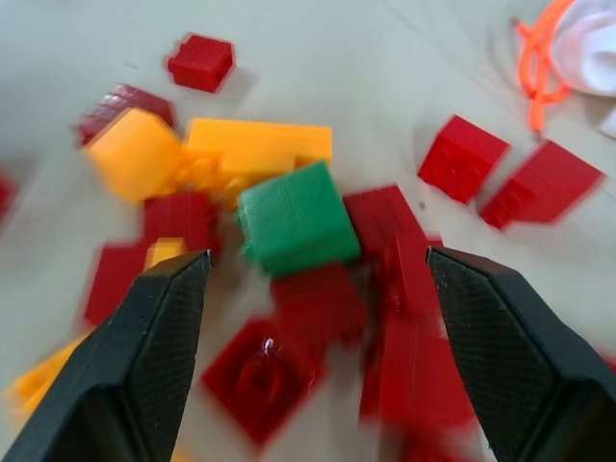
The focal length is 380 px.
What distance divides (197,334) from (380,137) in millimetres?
165

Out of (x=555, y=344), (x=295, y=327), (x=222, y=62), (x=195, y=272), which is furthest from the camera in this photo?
(x=222, y=62)

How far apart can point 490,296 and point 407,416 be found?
56mm

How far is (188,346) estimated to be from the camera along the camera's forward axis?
8.2 cm

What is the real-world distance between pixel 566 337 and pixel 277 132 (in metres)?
0.136

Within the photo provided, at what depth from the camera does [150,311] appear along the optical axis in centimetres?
6.7

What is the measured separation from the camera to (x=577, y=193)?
0.550 feet

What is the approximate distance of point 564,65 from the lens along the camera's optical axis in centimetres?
24.4

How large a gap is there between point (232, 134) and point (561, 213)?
6.29 inches

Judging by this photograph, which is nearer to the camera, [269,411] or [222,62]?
[269,411]

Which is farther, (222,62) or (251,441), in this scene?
(222,62)

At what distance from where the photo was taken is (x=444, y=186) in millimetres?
193

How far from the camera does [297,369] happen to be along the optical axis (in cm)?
12.2

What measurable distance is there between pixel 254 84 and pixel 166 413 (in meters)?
0.205

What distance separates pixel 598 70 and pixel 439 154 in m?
0.142

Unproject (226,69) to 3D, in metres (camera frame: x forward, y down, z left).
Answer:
(0.227, -0.096, 0.046)

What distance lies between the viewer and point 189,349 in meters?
0.083

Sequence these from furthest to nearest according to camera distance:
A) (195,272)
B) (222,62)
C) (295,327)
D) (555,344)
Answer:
1. (222,62)
2. (295,327)
3. (195,272)
4. (555,344)

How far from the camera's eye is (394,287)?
0.136 metres

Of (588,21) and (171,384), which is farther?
(588,21)

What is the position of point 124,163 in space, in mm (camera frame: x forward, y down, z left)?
(151, -26, 71)

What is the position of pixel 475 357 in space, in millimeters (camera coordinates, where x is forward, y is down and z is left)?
(78, 27, -36)

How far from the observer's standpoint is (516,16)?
0.290m
